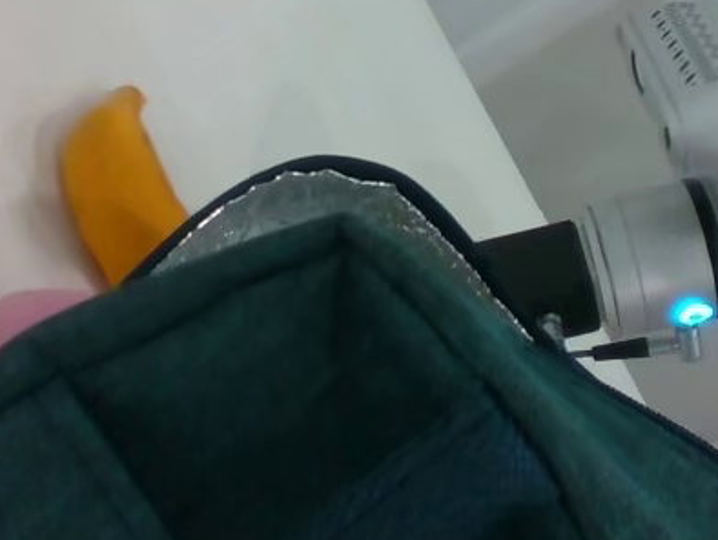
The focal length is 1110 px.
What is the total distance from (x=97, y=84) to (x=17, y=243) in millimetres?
106

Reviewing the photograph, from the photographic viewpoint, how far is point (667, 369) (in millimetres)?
1561

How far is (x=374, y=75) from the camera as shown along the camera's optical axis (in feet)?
2.407

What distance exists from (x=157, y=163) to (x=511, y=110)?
110.3 centimetres

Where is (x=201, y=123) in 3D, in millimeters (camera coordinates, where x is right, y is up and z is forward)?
(-77, 72, 541)

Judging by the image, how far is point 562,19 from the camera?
4.500ft

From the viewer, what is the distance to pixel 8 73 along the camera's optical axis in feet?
1.456

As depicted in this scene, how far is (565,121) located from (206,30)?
0.974 m

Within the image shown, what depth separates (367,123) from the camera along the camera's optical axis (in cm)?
69.4

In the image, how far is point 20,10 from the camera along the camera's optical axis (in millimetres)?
466

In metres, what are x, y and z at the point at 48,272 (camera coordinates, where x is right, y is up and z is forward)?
(-0.114, -0.001, 0.417)

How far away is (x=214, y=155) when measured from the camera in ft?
1.768

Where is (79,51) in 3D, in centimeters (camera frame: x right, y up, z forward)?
(-12.1, 9.5, 48.8)

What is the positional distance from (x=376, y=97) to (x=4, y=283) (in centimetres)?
36.9

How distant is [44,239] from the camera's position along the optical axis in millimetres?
422

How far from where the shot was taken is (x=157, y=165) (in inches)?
17.94

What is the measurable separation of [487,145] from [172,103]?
0.373 metres
